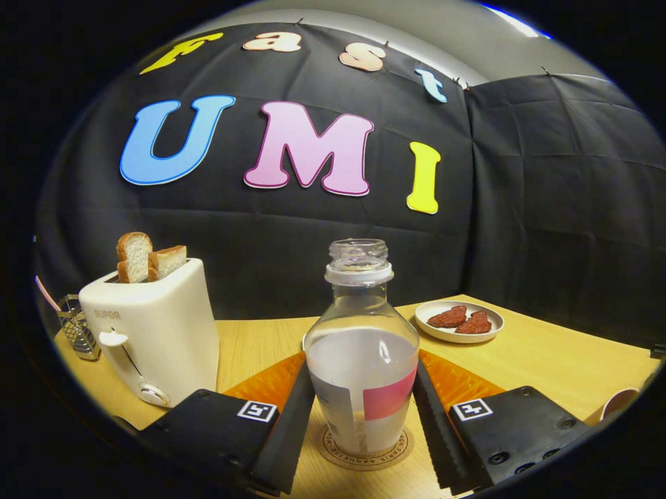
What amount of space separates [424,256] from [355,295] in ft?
2.406

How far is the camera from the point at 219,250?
497 millimetres

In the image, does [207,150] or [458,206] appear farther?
[458,206]

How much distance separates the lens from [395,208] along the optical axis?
69.2 cm

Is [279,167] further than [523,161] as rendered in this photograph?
No

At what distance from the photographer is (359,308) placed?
0.336 ft

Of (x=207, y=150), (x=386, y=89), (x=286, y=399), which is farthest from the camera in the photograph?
(x=386, y=89)

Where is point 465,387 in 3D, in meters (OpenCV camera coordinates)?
(0.058, 0.073, 0.073)

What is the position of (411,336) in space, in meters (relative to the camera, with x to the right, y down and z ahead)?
(0.037, 0.049, 0.099)

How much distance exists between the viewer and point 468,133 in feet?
2.787

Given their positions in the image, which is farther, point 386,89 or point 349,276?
point 386,89

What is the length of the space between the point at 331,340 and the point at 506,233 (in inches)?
39.82

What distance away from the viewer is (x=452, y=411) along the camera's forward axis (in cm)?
5.5

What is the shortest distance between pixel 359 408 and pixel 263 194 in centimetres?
53.6

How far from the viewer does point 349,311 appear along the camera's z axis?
0.338 feet

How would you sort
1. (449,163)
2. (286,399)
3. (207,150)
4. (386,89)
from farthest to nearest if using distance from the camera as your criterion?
(449,163), (386,89), (207,150), (286,399)

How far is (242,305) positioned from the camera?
1.736 ft

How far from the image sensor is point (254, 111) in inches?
18.85

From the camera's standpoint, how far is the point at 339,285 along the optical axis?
4.06 inches

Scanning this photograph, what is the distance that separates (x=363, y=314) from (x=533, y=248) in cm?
97.8

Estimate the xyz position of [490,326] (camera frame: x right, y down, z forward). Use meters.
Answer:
(0.307, 0.175, 0.347)

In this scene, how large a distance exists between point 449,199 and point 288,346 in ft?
2.691

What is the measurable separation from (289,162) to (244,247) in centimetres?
26.6
